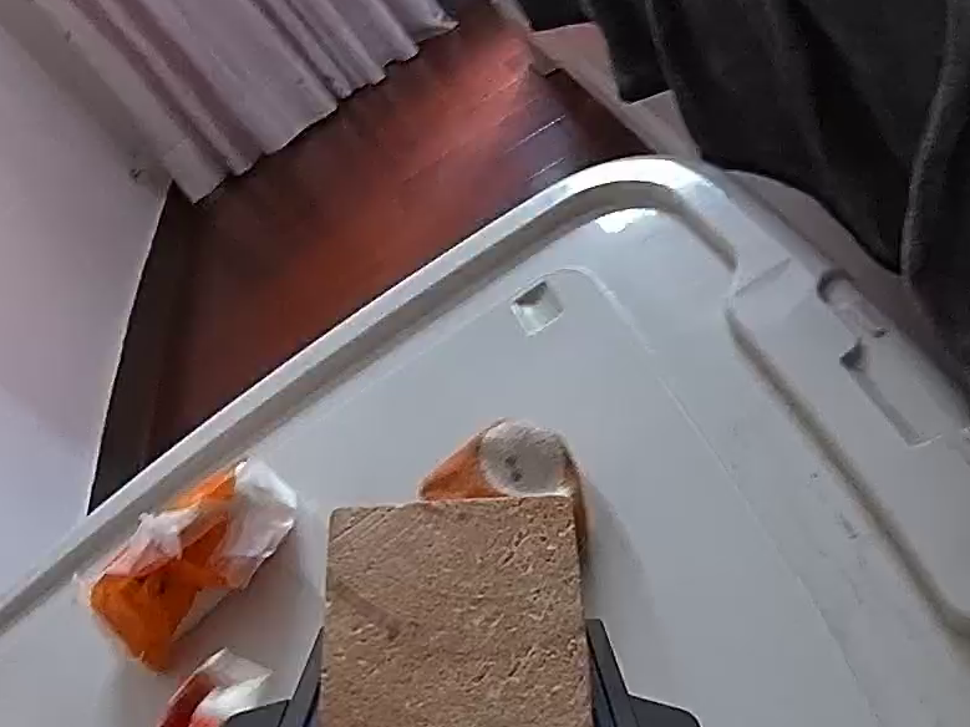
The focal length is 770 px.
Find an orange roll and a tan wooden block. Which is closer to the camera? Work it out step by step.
Orange roll: at (507, 467), depth ≈ 25.6 cm
Tan wooden block: at (457, 641), depth ≈ 9.2 cm
Depths: 9.2 < 25.6
Closer to the camera: tan wooden block
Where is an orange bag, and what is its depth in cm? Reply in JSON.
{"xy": [183, 567], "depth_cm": 32.1}
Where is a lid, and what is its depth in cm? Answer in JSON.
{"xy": [831, 660], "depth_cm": 19.6}
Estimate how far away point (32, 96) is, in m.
1.460
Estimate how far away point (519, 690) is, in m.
0.088
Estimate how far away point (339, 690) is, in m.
0.087
